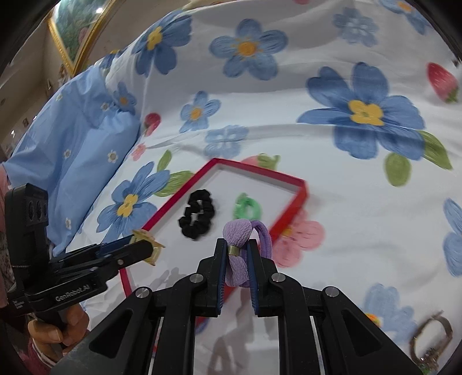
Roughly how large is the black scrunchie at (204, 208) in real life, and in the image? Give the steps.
True span ≈ 8.2 cm
Edge pixels: (187, 237), (208, 192)
Apparent span = sqrt((208 - 187)^2 + (237 - 192)^2) = 50 px
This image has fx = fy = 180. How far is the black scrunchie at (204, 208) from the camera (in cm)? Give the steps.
Distance = focal length * true span / apparent span = 180 * 8.2 / 50 = 29.5 cm
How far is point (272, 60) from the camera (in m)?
0.31
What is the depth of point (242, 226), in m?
0.13
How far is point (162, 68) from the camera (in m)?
0.40
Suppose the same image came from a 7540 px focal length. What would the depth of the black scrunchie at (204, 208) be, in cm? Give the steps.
Distance = focal length * true span / apparent span = 7540 * 8.2 / 50 = 1236.6 cm
